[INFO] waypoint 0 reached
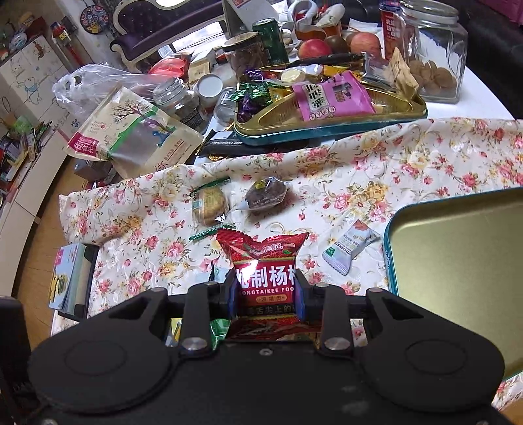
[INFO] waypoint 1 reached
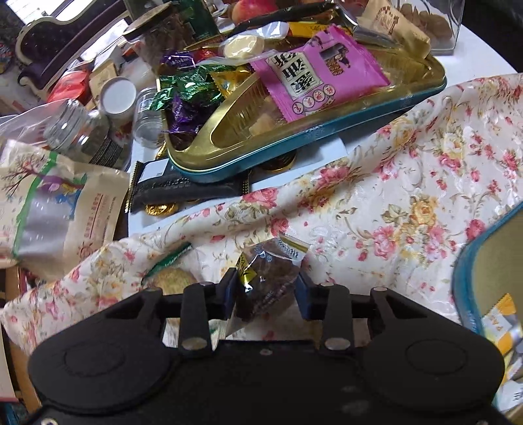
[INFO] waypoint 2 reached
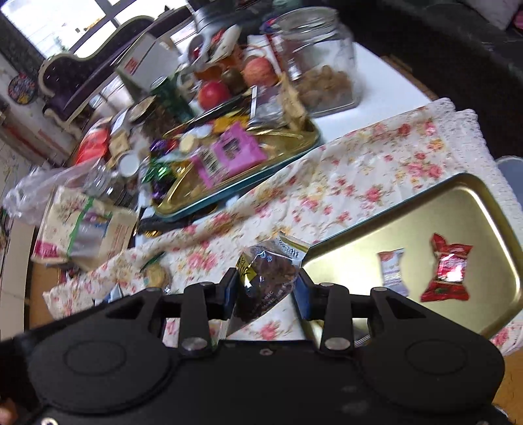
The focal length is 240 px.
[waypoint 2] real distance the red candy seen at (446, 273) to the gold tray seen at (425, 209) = 4.0 in
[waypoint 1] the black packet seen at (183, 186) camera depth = 8.3 in
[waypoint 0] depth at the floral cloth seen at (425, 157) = 11.4 in
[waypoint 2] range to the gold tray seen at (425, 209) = 11.4 in
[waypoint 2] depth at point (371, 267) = 11.4 in
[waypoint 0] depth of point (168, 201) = 14.6 in
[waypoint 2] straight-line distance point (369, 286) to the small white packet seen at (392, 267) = 1.5 in
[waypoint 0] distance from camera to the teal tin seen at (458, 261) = 8.3 in
